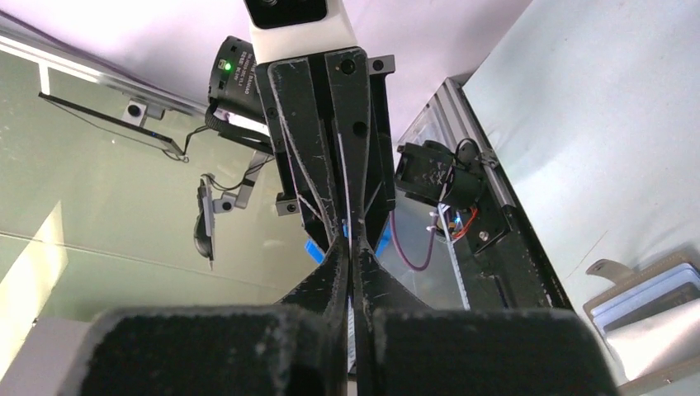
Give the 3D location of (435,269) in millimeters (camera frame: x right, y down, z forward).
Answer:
(142, 121, 612)

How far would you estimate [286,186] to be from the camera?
0.229 metres

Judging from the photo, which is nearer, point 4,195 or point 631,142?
point 631,142

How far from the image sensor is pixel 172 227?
1.312 meters

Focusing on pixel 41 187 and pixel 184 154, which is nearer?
pixel 184 154

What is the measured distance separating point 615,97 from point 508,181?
6.80 inches

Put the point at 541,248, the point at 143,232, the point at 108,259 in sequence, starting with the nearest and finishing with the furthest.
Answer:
the point at 541,248 → the point at 143,232 → the point at 108,259

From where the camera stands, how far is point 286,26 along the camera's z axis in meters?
0.191

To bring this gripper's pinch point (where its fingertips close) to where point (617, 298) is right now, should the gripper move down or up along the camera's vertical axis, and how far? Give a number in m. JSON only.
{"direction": "down", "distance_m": 0.079}

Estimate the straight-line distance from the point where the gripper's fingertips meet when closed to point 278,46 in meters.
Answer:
0.115

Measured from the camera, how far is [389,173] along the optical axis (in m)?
0.219

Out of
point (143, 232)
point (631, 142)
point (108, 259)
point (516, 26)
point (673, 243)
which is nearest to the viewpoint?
point (673, 243)

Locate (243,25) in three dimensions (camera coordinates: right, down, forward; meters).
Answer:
(-0.206, -0.325, 0.660)

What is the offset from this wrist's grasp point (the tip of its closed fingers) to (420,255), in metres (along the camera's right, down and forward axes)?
(0.127, 0.087, 0.514)

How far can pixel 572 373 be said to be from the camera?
0.031 m

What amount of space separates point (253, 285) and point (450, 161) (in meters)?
1.355

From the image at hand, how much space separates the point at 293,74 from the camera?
183 millimetres

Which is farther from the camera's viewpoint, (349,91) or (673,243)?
(673,243)

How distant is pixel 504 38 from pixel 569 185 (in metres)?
0.336

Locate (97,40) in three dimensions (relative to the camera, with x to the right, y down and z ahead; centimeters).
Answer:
(-48.7, -30.5, 67.1)

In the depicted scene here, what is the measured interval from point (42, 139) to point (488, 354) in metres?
1.293

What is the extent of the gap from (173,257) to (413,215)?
3.711 ft

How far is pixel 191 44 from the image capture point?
68.5 cm

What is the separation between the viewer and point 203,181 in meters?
0.810

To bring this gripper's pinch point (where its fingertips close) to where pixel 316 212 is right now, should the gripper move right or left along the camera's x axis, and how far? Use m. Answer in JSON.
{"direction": "left", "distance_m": 0.020}

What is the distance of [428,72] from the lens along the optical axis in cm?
75.4

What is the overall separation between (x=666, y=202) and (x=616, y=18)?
256 mm
